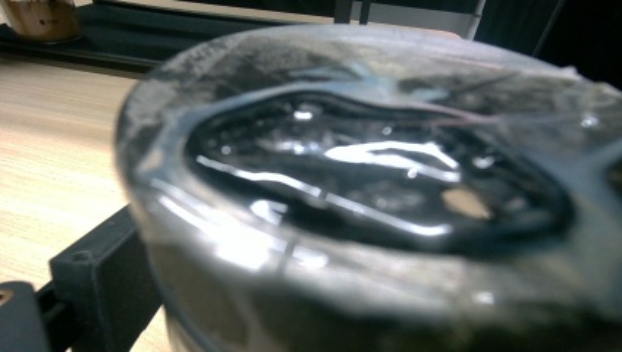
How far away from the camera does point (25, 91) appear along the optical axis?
27.2cm

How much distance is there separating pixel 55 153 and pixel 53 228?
0.074 metres

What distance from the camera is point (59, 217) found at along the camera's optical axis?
0.545ft

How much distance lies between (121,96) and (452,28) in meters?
1.929

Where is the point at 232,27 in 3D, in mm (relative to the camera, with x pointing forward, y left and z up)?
(413, 101, 194)

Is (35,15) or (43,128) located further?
(35,15)

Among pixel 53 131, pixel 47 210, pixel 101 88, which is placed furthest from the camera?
pixel 101 88

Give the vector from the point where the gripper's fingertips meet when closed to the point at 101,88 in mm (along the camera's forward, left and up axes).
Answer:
(174, 197, 85)

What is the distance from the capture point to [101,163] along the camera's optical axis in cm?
20.4

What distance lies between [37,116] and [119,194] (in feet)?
0.420

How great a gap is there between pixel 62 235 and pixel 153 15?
1.277ft

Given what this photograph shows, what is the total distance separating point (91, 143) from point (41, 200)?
0.058 metres

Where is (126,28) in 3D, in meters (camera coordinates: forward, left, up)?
(0.387, 0.225, 0.180)

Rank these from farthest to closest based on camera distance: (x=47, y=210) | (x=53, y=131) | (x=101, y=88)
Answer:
(x=101, y=88) > (x=53, y=131) > (x=47, y=210)

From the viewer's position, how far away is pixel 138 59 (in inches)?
12.23

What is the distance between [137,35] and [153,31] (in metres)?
0.024

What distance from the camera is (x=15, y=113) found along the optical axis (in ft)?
0.801

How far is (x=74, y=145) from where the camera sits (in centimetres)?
21.6

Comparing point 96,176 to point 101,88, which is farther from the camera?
point 101,88

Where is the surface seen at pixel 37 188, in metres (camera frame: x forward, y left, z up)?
(0.182, 0.157, -0.007)

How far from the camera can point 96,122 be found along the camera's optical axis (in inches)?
9.53

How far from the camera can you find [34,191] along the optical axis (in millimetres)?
180

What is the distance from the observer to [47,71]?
1.014 feet

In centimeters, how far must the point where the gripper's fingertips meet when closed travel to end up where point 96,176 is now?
16.2
